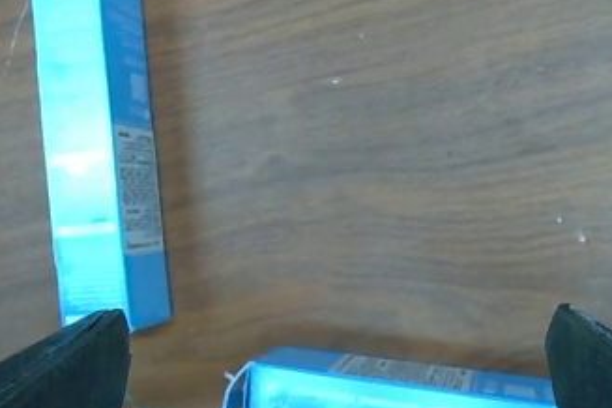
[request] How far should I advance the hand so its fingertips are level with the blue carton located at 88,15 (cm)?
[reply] 17.9 centimeters.
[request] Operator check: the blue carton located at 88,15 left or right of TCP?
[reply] Left.
